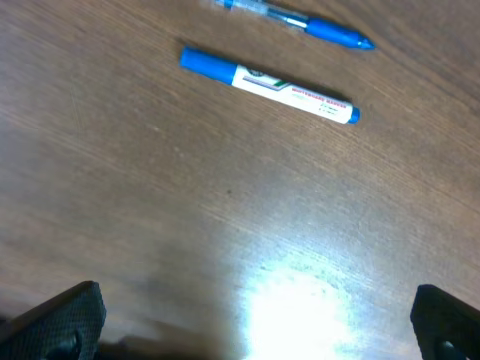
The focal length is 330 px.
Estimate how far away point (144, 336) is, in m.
0.270
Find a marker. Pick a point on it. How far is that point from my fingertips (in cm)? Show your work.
Where the fingertips would meet: pixel (258, 298), depth ≈ 9.5 cm
Marker: pixel (205, 64), depth ≈ 22.3 cm
Forward = object depth − fingertip depth = 22.3 − 9.5 = 12.8 cm
Right of the fingertips ≈ -3.7 cm
Down from the fingertips ≈ -11.4 cm
Total distance = √(forward² + right² + down²) = √(12.8² + (-3.7)² + (-11.4)²) = 17.5 cm
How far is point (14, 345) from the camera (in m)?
0.062
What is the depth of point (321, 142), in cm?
26.3
